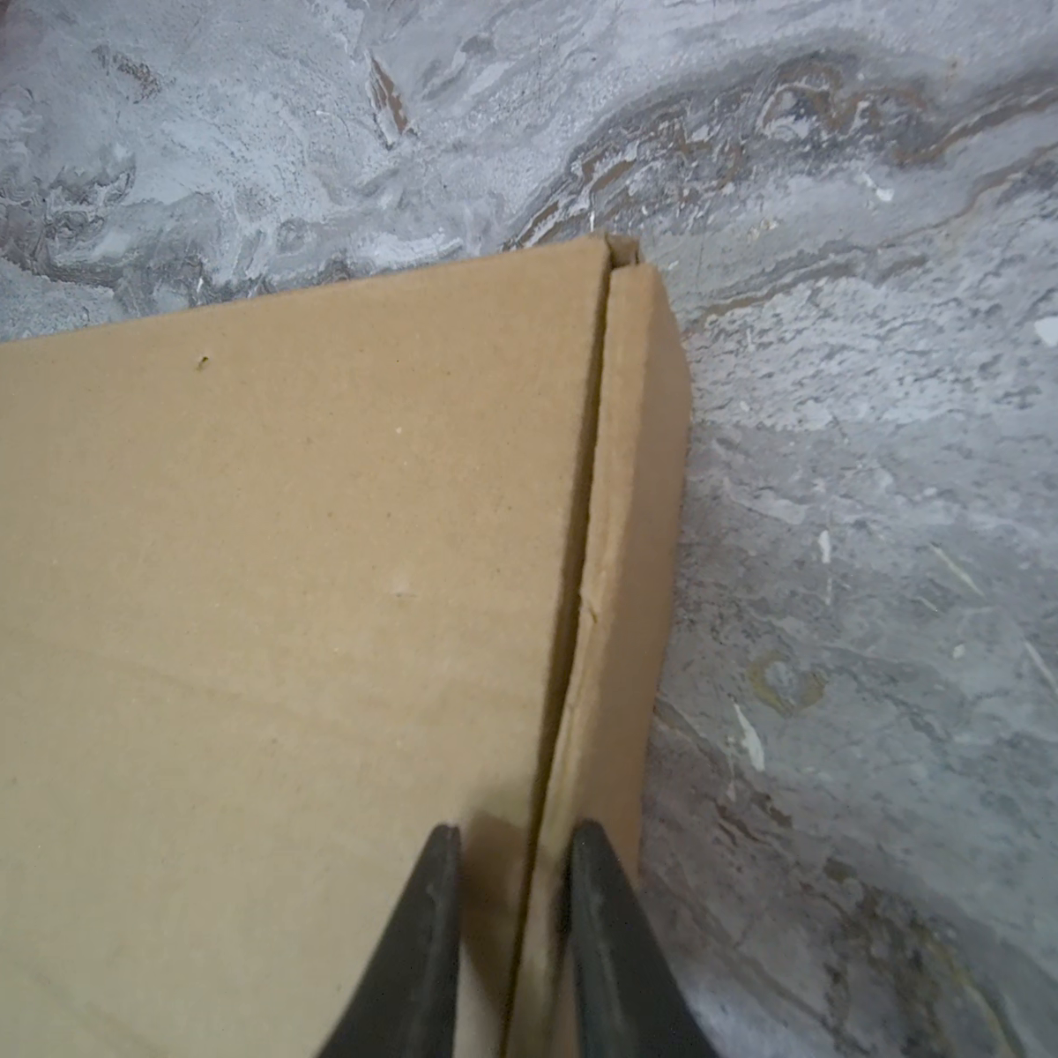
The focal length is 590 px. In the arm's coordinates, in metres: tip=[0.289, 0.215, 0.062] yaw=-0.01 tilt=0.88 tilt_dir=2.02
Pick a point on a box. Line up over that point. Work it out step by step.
Box: at (276, 611)
Where the gripper would land: (507, 855)
Offset right in the picture ~ -0.054 m
Offset up in the picture ~ 0.039 m
Picture right, in the arm's axes = (cos(yaw), sin(yaw)) = (cos(-0.01), sin(-0.01)) = (1.000, -0.010)
Picture up, in the arm's axes = (-sin(yaw), cos(yaw)) = (0.010, 1.000)
Move = offset right * picture right + offset up * picture up = -0.054 * (1.000, -0.010) + 0.039 * (0.010, 1.000) = (-0.054, 0.040) m
Target = tip + move = (0.289, 0.215) + (-0.054, 0.040) = (0.235, 0.255) m
Distance to move = sqrt((-0.054)**2 + 0.040**2) = 0.067 m
Already lined up (within 0.02 m)? 0.067 >= 0.02, so no
